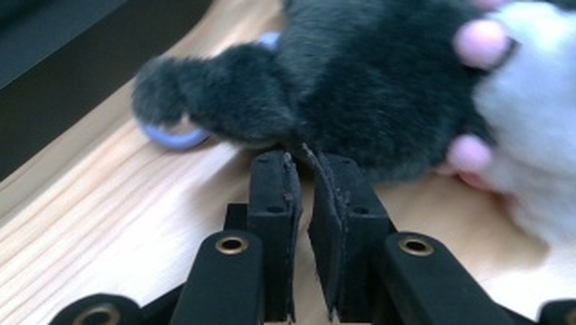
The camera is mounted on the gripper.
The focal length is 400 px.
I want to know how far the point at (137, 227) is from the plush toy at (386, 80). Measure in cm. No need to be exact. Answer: It comes to 8 centimeters.
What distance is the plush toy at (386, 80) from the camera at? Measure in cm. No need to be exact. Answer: It's 10 centimeters away.
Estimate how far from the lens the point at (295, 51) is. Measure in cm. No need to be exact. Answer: It's roughly 10 centimeters from the lens.
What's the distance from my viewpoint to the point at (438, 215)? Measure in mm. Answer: 123 millimeters, roughly.
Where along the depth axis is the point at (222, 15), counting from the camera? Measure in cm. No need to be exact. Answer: I'd say 17 centimeters.
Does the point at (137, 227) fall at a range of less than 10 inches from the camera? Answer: Yes
